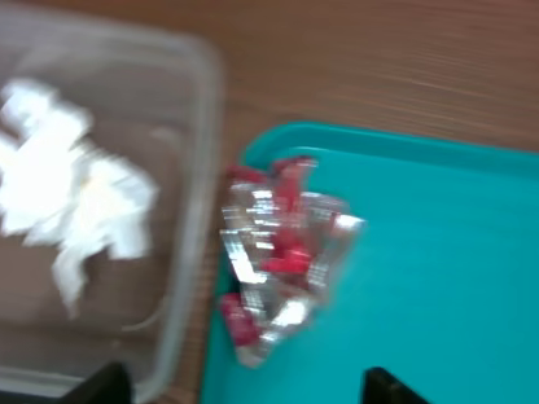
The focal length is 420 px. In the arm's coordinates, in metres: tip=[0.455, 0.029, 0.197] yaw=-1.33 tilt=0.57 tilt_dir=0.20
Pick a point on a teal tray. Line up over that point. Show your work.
Teal tray: at (498, 303)
Where the gripper would land: (238, 318)
Gap right in the picture ≈ 0.183 m
Gap up in the picture ≈ 0.010 m
Picture right, in the arm's axes = (cos(yaw), sin(yaw)) = (cos(-1.33), sin(-1.33)) = (0.238, -0.971)
Picture up, in the arm's axes = (-sin(yaw), cos(yaw)) = (0.971, 0.238)
Move = gap right × picture right + gap up × picture up = 0.183 × (0.238, -0.971) + 0.010 × (0.971, 0.238) = (0.053, -0.175) m
Goal = tip + move = (0.455, 0.029) + (0.053, -0.175) = (0.508, -0.146) m
Distance to move = √(0.053² + (-0.175)²) = 0.183 m
Lined up before moving (within 0.02 m)? 0.183 ≥ 0.02, so no
